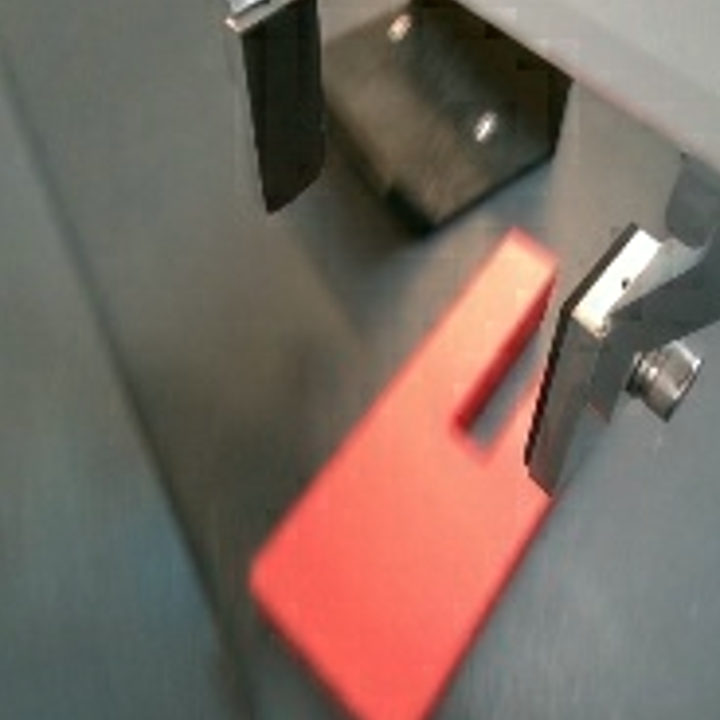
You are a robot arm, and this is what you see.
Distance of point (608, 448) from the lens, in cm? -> 24
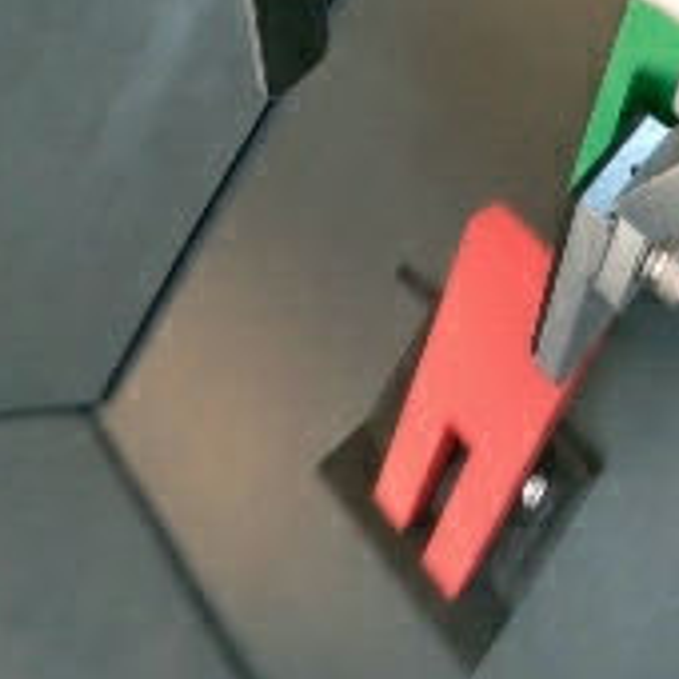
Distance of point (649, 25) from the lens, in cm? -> 30
